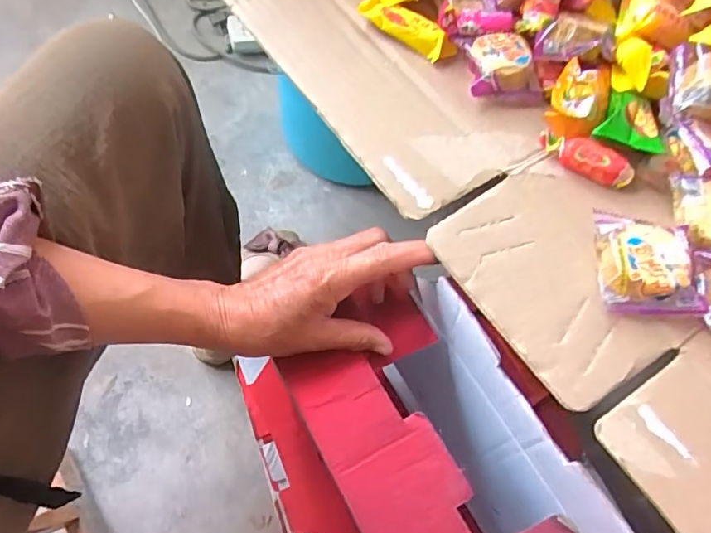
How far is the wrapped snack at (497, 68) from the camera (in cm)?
37.4
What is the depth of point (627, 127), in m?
0.337
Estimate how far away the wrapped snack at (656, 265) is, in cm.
31.2
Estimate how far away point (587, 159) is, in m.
0.339
